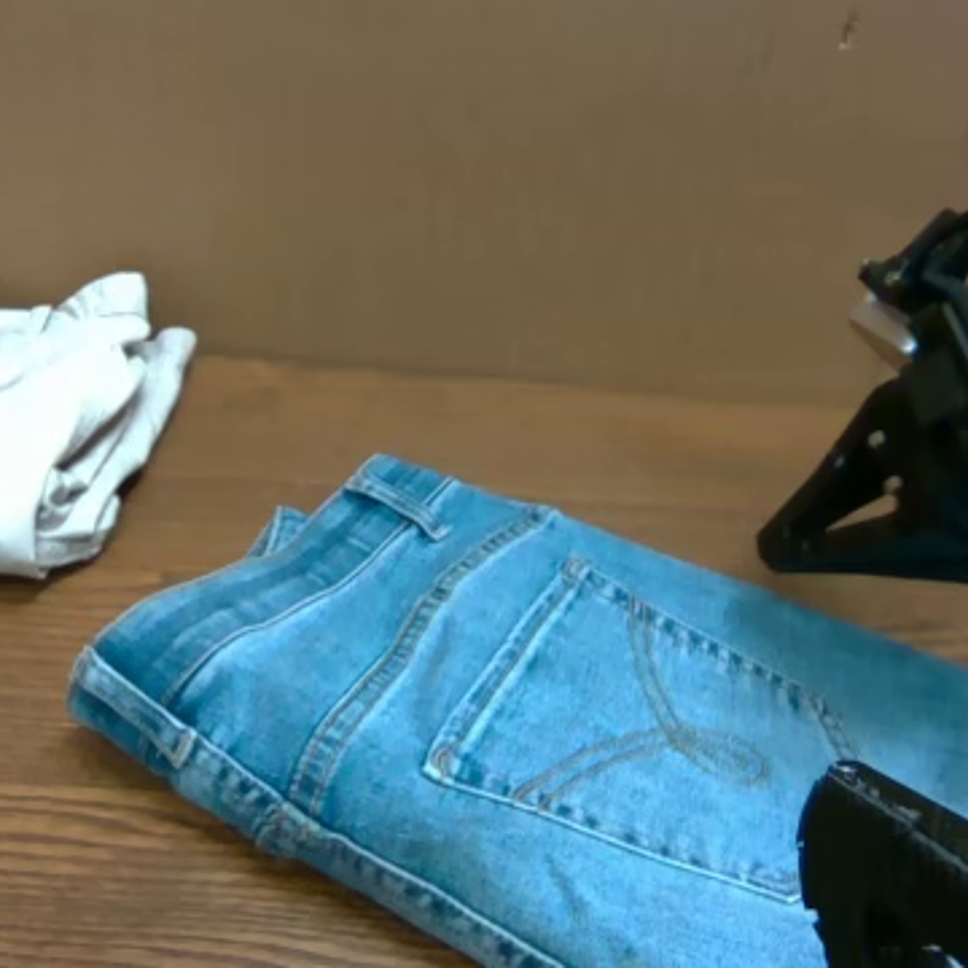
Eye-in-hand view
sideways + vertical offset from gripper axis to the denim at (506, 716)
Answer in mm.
38 mm to the right, then 130 mm down
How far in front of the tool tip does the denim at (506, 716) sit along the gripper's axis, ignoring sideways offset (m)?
0.164 m
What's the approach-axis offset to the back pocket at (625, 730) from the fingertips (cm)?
16.7 cm
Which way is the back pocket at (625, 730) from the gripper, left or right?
right
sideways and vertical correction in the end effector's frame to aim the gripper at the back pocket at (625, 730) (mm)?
80 mm to the right, then 139 mm down
